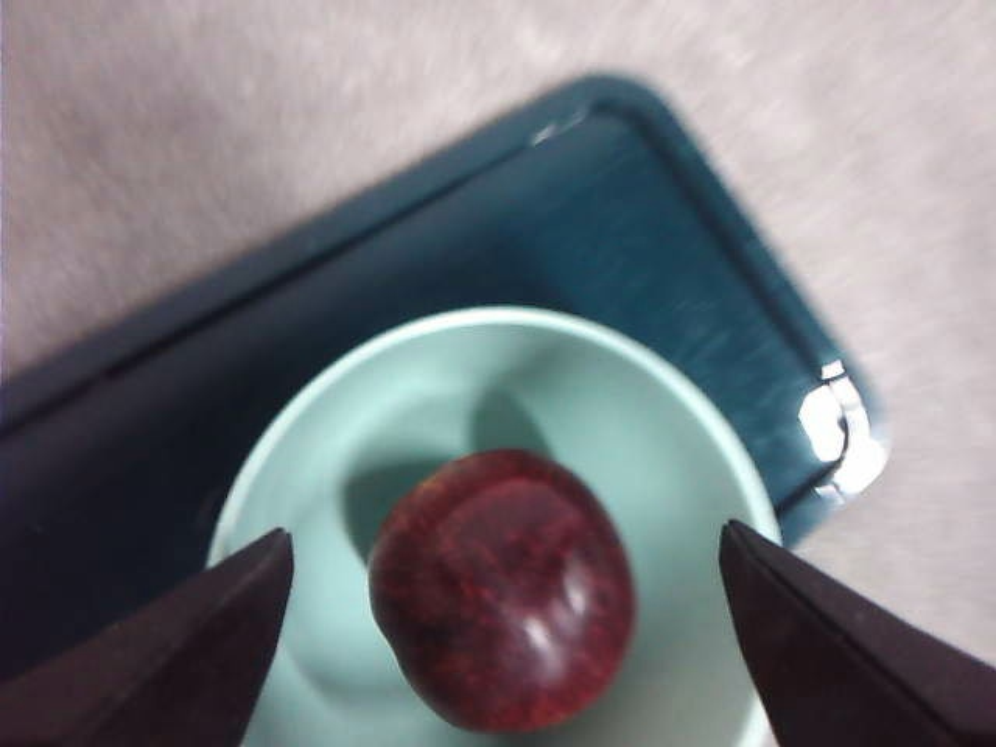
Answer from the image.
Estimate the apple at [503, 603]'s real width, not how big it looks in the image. About 2.2 in across.
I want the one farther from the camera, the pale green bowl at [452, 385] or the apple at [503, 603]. It would be the pale green bowl.
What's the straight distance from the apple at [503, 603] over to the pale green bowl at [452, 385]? Just about 2.8 in.
